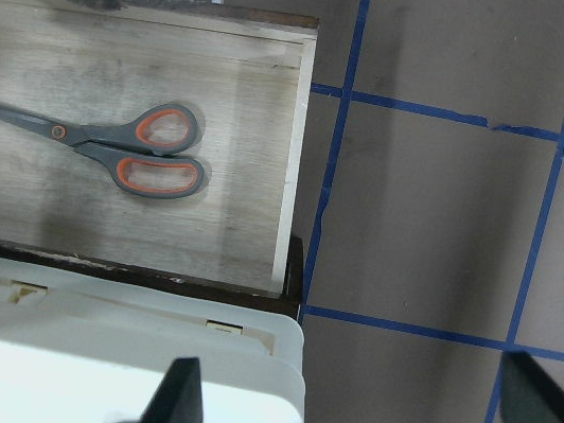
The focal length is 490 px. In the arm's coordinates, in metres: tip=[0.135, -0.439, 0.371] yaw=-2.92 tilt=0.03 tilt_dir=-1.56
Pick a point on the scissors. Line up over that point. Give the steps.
Scissors: at (135, 150)
Going straight down, the gripper lands at: (321, 217)
Offset right in the image: about -0.156 m
Offset up in the image: about 0.075 m
Image right, in the arm's axes = (cos(yaw), sin(yaw)) = (cos(-2.92), sin(-2.92)) = (-0.976, -0.220)
Image up, in the arm's axes = (-sin(yaw), cos(yaw)) = (0.220, -0.976)
Move = offset right * image right + offset up * image up = -0.156 * (-0.976, -0.220) + 0.075 * (0.220, -0.976) = (0.169, -0.039) m
Target = tip + move = (0.135, -0.439) + (0.169, -0.039) = (0.304, -0.478) m
Distance to move = sqrt(0.169^2 + (-0.039)^2) = 0.173 m
Lined up already (within 0.02 m)? 0.173 >= 0.02, so no
